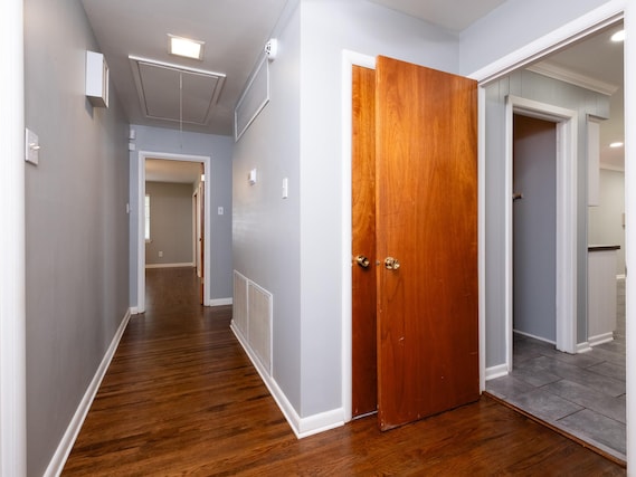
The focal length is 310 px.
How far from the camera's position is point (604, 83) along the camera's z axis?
2.87m

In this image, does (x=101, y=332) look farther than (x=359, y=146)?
Yes

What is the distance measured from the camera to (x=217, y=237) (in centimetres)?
451

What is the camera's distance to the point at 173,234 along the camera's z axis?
897 centimetres

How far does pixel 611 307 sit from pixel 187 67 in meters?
4.42

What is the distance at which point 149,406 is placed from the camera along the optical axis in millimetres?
1943

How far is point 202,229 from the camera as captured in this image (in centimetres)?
453

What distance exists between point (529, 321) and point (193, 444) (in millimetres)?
3140

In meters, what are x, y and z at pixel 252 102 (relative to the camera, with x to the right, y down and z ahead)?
(-0.55, -1.14, 2.63)

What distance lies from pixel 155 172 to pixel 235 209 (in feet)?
16.9

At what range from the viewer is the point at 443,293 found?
6.10 ft

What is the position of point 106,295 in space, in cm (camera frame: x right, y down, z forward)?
(-173, 47, 256)

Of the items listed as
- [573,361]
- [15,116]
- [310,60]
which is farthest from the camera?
[573,361]

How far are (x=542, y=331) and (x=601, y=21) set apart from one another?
8.62 ft

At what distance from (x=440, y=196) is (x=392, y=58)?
81cm

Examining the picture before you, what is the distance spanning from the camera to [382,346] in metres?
1.67

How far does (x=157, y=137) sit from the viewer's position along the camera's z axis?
4.12 metres

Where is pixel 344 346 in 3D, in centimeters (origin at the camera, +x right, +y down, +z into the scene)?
(15, 61, 177)

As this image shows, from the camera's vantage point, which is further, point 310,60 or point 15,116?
point 310,60

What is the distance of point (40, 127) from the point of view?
1.26 metres

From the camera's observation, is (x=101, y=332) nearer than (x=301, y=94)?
No

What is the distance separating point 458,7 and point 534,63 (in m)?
0.56

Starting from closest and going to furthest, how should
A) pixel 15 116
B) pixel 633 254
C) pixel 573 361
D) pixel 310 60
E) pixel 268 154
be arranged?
pixel 15 116
pixel 633 254
pixel 310 60
pixel 268 154
pixel 573 361
